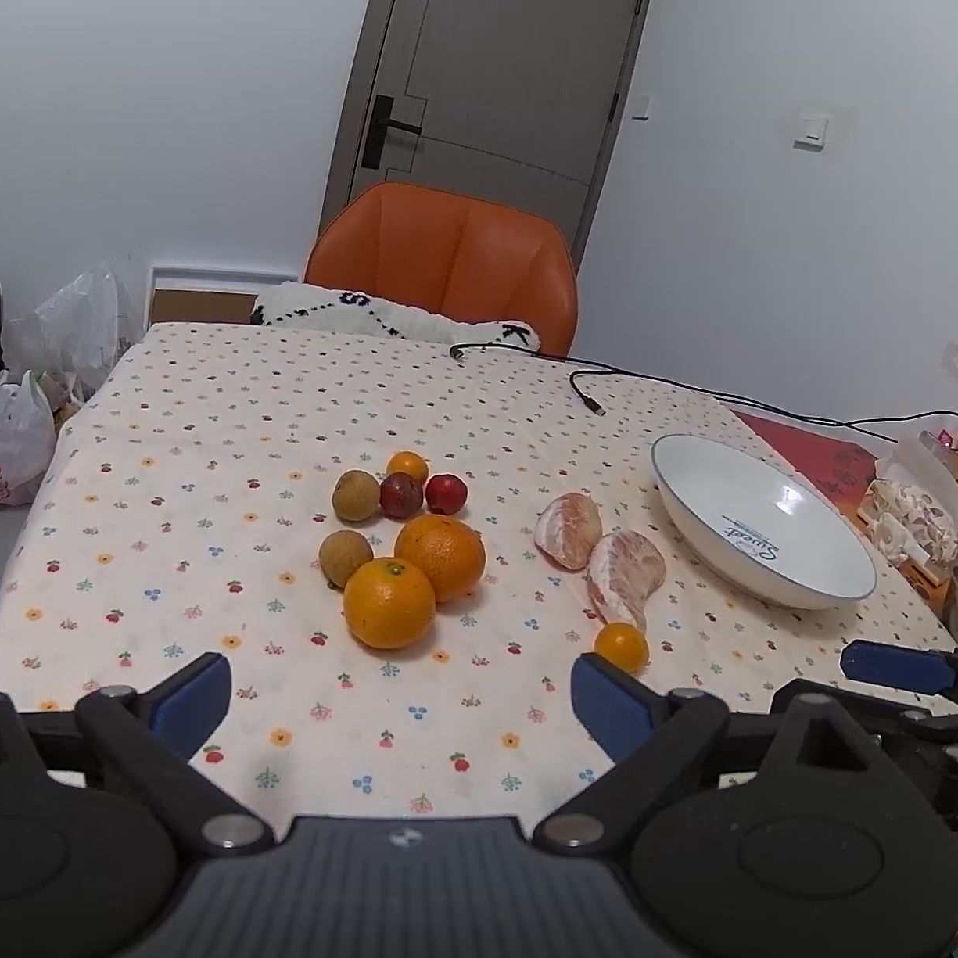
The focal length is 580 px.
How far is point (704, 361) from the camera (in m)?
1.313
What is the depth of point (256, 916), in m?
0.045
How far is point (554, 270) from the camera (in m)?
0.928
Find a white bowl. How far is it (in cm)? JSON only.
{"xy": [763, 531], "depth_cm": 41.4}
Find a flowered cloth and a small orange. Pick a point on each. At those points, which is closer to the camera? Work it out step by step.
Flowered cloth: pixel (181, 517), depth: about 28.9 cm
Small orange: pixel (390, 598), depth: about 23.3 cm
Depths: 23.3 < 28.9
Closer to the camera: small orange
